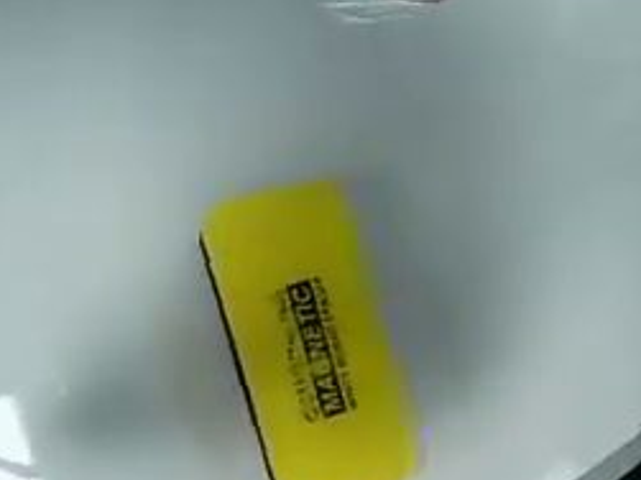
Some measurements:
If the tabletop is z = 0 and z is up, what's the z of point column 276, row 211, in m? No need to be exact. 0.03
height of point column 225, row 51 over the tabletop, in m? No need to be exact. 0.00
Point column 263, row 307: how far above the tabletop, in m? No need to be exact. 0.03
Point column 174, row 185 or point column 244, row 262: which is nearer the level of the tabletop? point column 174, row 185
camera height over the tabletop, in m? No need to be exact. 0.19
